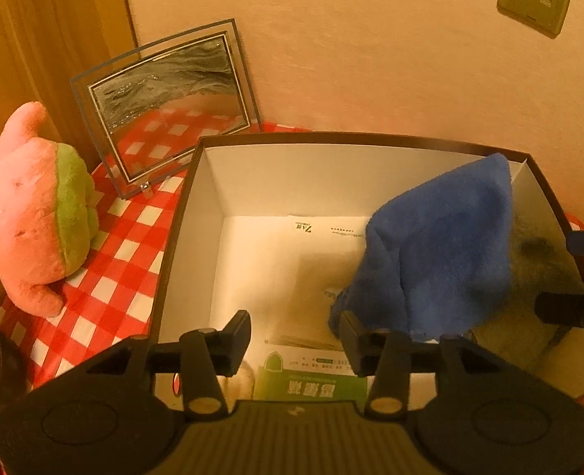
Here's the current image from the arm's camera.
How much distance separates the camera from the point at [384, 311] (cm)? Approximately 23.6 centimeters.
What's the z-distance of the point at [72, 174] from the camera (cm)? That's 26.1 centimeters.
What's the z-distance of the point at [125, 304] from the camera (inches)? The camera is 11.3 inches from the point at [125, 304].
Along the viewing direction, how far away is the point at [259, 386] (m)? 0.236 meters.
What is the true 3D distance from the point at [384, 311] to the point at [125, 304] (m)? roughly 0.256 meters
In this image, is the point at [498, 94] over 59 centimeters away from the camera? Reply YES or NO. NO
